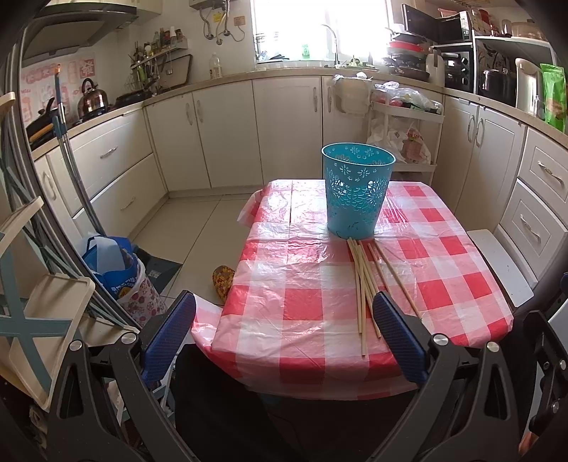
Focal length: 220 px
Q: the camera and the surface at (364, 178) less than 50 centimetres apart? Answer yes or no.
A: yes
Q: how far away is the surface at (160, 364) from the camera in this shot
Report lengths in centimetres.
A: about 6.7 centimetres
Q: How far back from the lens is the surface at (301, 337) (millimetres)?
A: about 260 millimetres
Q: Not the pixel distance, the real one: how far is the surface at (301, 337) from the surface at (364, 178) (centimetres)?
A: about 25.0 centimetres
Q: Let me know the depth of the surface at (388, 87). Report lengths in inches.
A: about 29.2 inches
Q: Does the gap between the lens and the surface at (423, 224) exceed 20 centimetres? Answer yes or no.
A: yes
